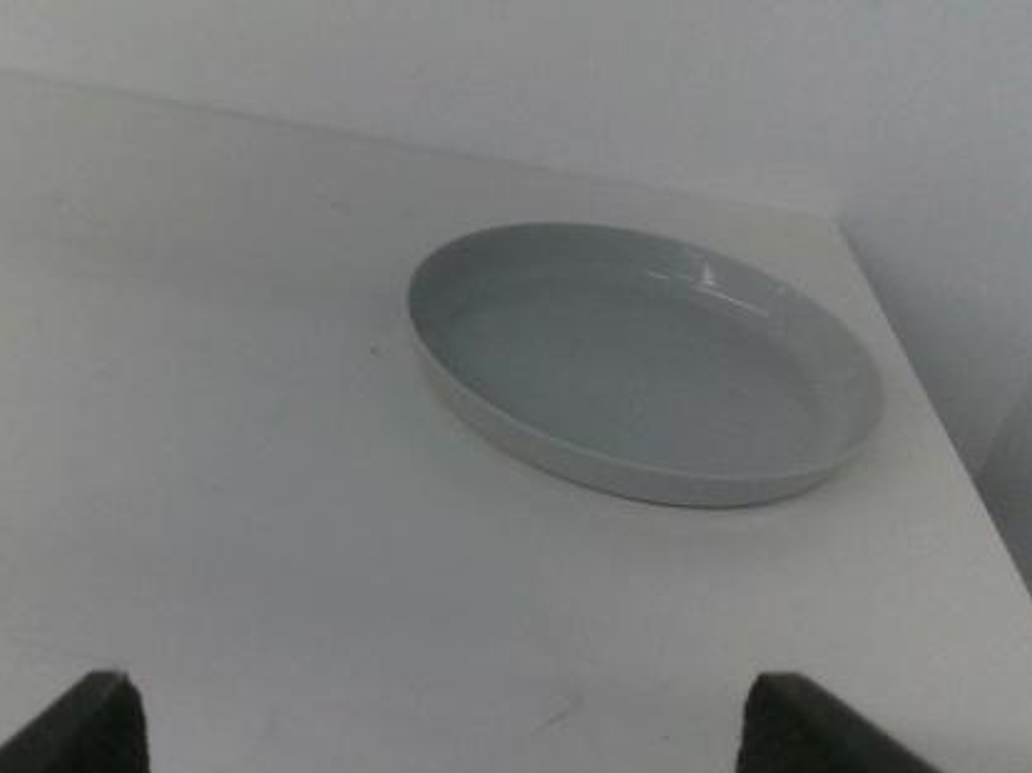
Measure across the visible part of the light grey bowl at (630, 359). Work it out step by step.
Physical span ≈ 17.8 cm
Opposite edges: (412, 309), (873, 424)
Span in the image = √((873 − 412)² + (424 − 309)²) = 475 px
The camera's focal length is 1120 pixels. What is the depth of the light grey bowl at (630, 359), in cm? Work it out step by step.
Distance = focal length × physical span ÷ span in the image = 1120 × 17.8 ÷ 475 = 42.0 cm
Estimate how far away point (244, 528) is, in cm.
34.0
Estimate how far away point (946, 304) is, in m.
0.630
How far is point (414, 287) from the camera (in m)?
0.443
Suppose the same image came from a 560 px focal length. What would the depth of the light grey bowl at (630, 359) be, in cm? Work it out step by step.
Distance = focal length × physical span ÷ span in the image = 560 × 17.8 ÷ 475 = 21.0 cm
